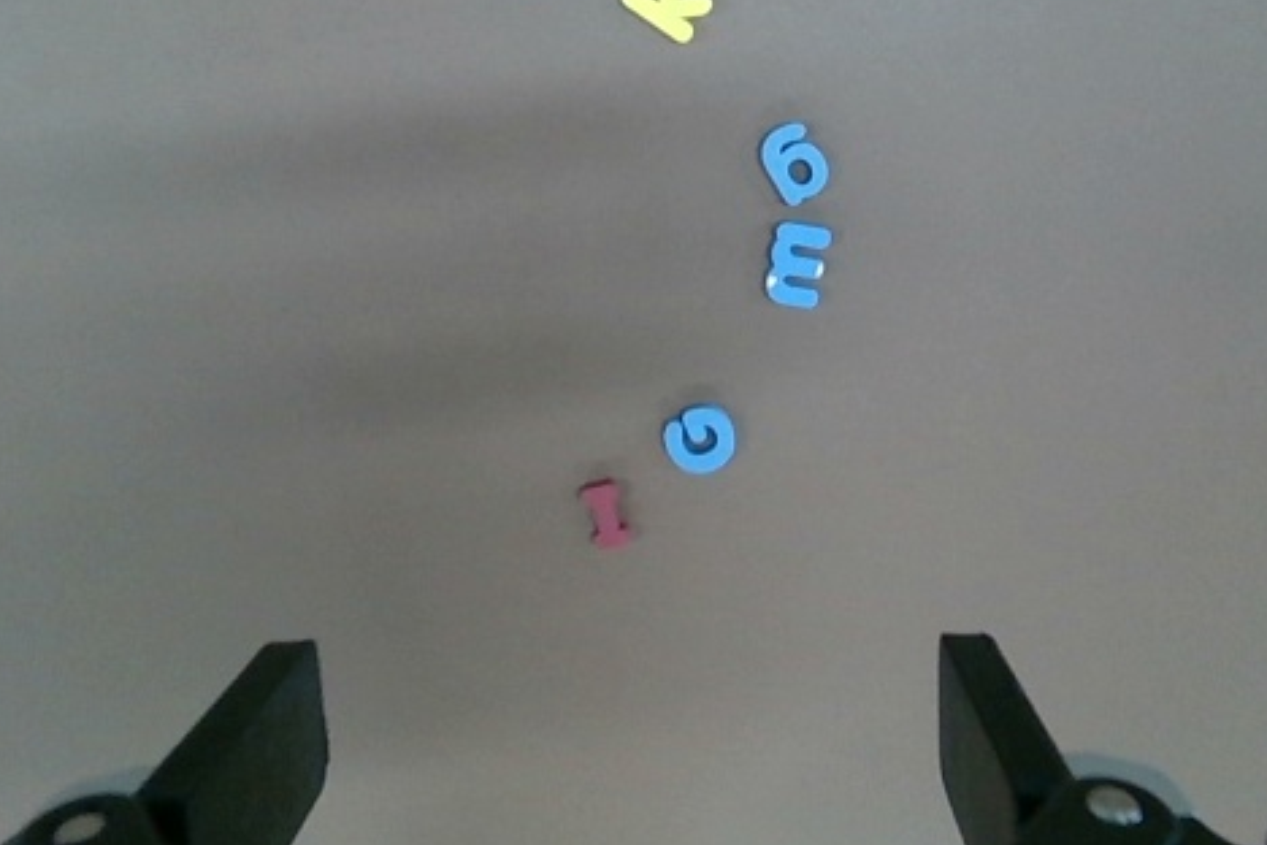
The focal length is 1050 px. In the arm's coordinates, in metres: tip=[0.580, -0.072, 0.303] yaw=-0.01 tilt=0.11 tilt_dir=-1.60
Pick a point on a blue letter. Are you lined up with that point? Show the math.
Blue letter: pixel (791, 264)
Going straight down, the gripper lands at: (668, 253)
Gap right in the picture ~ 0.054 m
Gap up in the picture ~ -0.004 m
Picture right, in the arm's axes = (cos(yaw), sin(yaw)) = (cos(-0.01), sin(-0.01)) = (1.000, -0.010)
Picture up, in the arm's axes = (-sin(yaw), cos(yaw)) = (0.010, 1.000)
Move = gap right * picture right + gap up * picture up = 0.054 * (1.000, -0.010) + (-0.004) * (0.010, 1.000) = (0.054, -0.005) m
New position = tip + move = (0.580, -0.072) + (0.054, -0.005) = (0.634, -0.077) m
Distance to move = sqrt(0.054**2 + (-0.005)**2) = 0.054 m
Lined up (within 0.02 m)? 0.054 >= 0.02, so no
